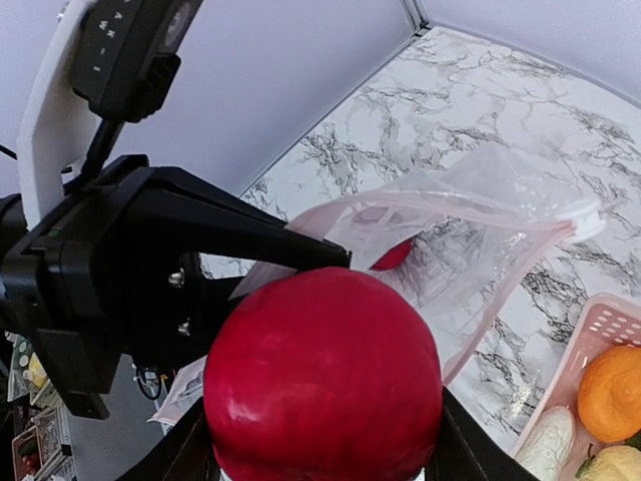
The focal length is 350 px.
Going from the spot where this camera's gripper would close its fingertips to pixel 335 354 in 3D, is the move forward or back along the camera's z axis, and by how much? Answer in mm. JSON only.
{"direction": "back", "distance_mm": 22}

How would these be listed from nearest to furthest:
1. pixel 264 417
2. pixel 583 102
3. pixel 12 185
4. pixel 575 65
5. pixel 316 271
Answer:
pixel 264 417
pixel 316 271
pixel 583 102
pixel 575 65
pixel 12 185

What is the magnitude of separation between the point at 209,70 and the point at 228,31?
2.93 inches

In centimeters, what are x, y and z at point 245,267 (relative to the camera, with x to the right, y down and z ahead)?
(-10.2, 4.5, 52.7)

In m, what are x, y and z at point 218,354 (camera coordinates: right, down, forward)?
(-0.022, 0.027, 0.076)

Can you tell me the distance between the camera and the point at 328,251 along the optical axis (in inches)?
4.93

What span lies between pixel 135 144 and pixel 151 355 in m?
0.520

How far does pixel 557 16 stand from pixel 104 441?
1073mm

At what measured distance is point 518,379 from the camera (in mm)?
275

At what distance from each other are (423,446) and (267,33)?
61.7cm

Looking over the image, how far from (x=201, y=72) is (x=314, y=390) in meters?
0.572

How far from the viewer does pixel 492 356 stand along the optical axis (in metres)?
0.300

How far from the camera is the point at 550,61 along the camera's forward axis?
401mm

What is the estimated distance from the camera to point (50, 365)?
75mm

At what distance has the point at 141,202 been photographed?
9.6 cm

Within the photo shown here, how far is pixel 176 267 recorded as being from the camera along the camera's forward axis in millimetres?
102

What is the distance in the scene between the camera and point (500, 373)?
28.8cm

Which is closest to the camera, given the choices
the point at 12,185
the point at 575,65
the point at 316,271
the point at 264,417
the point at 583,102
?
the point at 264,417

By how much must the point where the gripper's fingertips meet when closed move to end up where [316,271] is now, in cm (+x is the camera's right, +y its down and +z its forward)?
(0.0, -4.2, 0.4)

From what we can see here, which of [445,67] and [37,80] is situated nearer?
[37,80]

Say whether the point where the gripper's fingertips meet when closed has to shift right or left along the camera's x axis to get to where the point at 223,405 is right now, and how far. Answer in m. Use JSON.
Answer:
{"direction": "left", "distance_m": 0.021}

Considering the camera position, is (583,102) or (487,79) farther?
(487,79)

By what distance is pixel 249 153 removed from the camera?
0.646 metres

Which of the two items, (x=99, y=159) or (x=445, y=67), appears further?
(x=445, y=67)

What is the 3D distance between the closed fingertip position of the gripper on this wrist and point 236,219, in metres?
0.065

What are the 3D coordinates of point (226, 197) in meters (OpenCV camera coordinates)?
(-0.031, -0.014, 0.122)

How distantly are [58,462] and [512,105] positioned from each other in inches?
46.22
